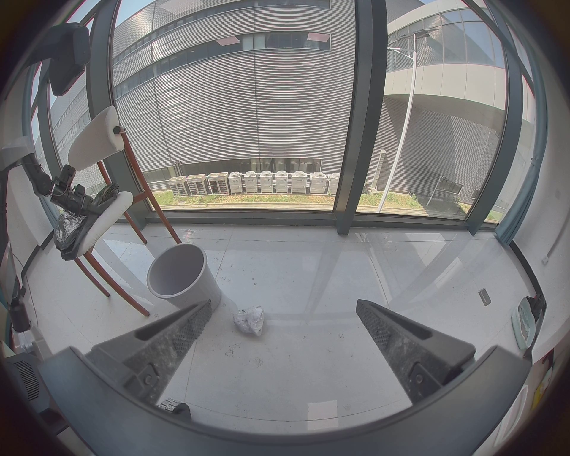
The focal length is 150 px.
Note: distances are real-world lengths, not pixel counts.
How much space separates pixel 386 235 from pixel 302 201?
59.5 centimetres

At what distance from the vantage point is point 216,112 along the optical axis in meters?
0.63

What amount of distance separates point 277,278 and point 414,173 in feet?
3.43

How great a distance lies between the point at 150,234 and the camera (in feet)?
2.92

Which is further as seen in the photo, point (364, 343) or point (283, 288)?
point (283, 288)

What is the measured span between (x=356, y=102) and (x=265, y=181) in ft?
2.08

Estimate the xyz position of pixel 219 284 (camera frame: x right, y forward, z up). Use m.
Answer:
(-0.301, 0.660, -0.255)

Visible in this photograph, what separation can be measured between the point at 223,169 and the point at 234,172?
0.219 feet

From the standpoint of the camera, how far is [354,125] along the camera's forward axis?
0.61 m

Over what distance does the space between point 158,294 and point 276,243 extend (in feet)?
1.99

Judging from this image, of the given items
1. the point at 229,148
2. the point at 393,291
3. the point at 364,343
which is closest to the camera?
the point at 364,343

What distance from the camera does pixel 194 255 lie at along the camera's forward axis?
0.54 m

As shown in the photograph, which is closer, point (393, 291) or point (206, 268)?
point (206, 268)

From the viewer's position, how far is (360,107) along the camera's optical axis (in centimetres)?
51.6

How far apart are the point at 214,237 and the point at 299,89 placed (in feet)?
3.00

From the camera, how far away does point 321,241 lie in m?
0.87

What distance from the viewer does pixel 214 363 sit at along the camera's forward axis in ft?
1.33

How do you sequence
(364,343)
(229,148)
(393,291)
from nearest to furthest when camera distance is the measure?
(364,343)
(393,291)
(229,148)

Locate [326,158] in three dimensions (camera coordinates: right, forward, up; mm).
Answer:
(230, 781, 382)

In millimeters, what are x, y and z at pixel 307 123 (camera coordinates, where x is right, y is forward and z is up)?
(114, 673, 521)

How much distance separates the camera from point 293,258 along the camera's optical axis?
781 millimetres

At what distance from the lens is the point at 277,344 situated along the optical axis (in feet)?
1.56
